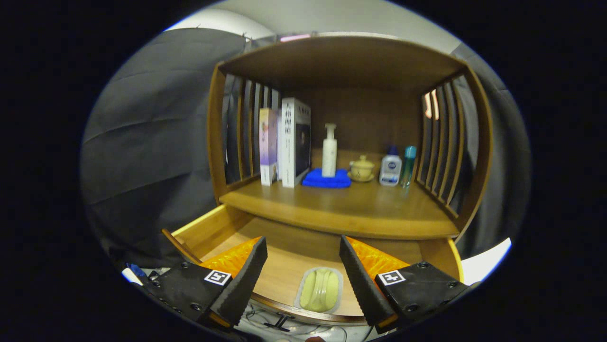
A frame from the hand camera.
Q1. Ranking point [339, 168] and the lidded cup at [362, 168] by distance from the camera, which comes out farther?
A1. point [339, 168]

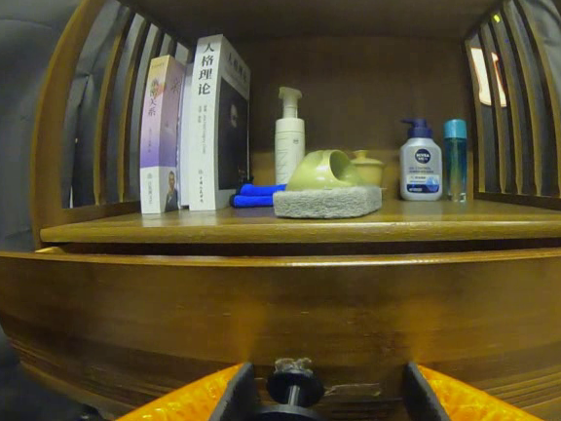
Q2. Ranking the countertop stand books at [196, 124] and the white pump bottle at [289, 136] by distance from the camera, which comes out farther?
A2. the white pump bottle

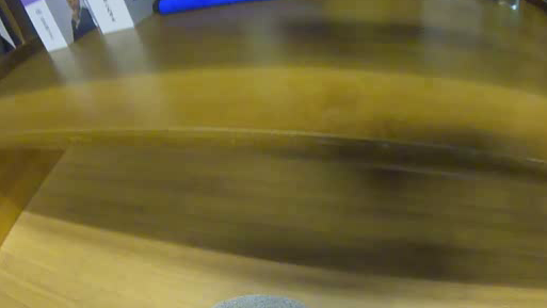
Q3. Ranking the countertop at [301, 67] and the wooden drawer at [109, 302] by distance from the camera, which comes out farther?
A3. the wooden drawer

